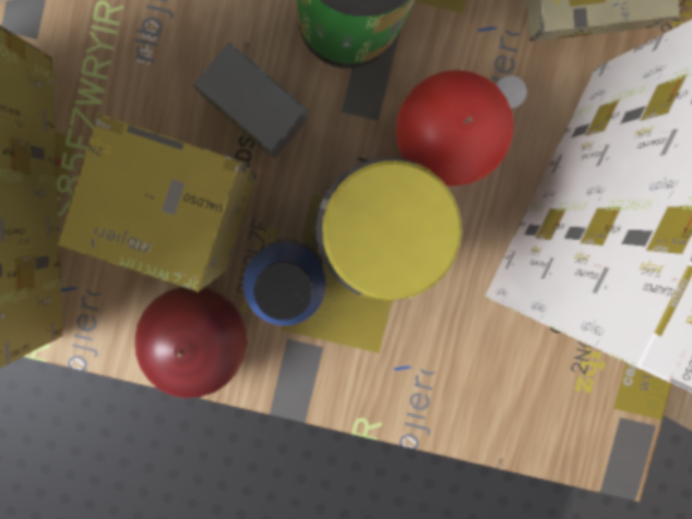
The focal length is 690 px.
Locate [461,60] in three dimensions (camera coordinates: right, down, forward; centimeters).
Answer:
(7.6, -13.3, 46.6)

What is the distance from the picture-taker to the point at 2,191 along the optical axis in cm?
36.9

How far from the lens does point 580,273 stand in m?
0.347

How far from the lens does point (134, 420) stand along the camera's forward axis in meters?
1.117

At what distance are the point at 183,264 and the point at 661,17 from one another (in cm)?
33.5

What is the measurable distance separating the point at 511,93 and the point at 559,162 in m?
0.057

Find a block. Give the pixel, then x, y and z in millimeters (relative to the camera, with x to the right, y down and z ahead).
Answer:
(251, 99), at (-58, -97, 412)

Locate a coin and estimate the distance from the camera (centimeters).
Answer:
(512, 90), 46.7 centimeters

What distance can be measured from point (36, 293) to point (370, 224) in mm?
218

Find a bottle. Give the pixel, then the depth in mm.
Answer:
(285, 282), 352 mm

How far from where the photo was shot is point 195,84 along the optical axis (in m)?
0.409

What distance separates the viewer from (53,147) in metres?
0.448

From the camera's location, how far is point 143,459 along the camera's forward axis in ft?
3.680

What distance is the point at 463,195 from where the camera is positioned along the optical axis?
0.472 meters

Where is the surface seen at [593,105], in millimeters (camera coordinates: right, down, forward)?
(153, -96, 441)

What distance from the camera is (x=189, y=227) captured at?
33.9cm
